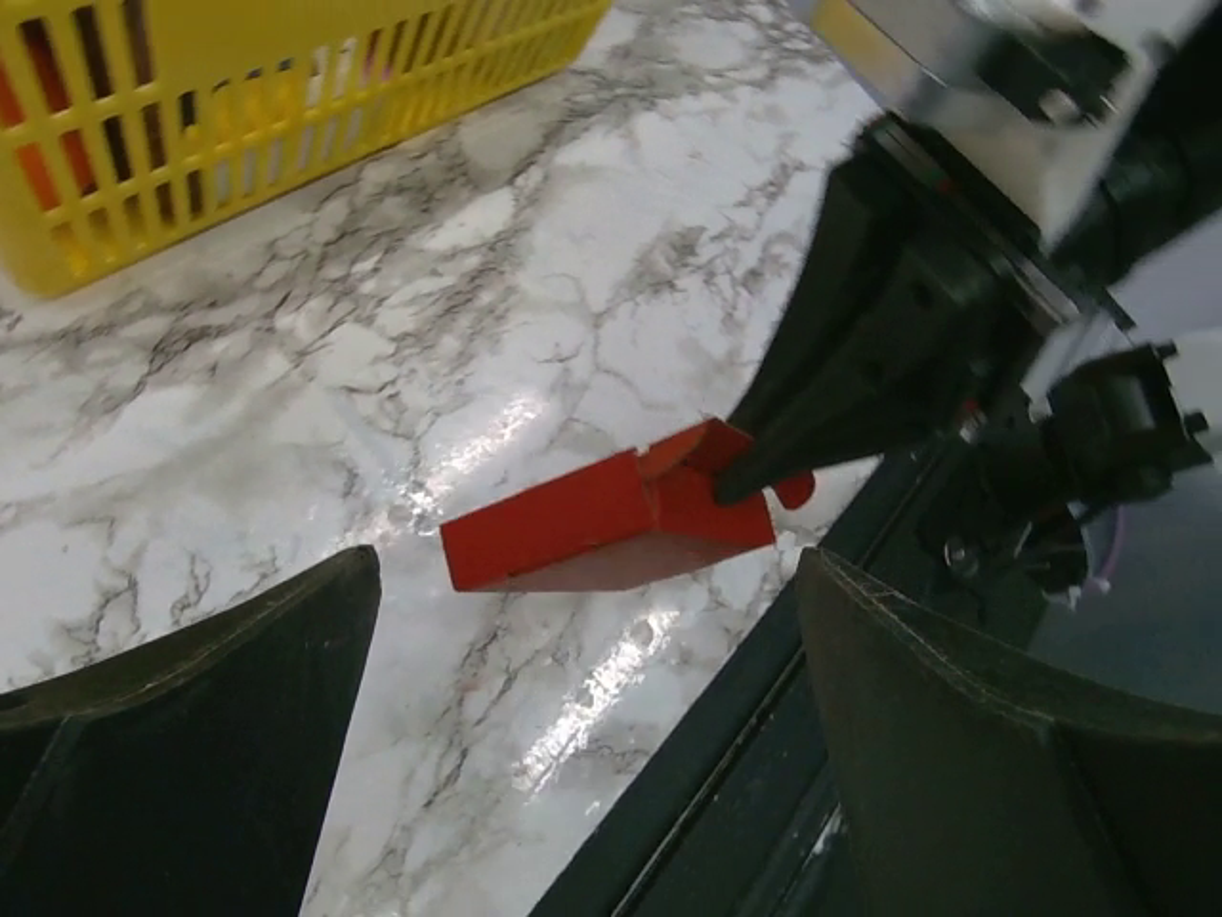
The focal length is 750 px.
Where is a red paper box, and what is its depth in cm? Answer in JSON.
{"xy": [634, 520], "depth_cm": 22.9}
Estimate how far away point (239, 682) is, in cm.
9.4
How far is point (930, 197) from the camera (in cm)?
19.4
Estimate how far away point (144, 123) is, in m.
0.280
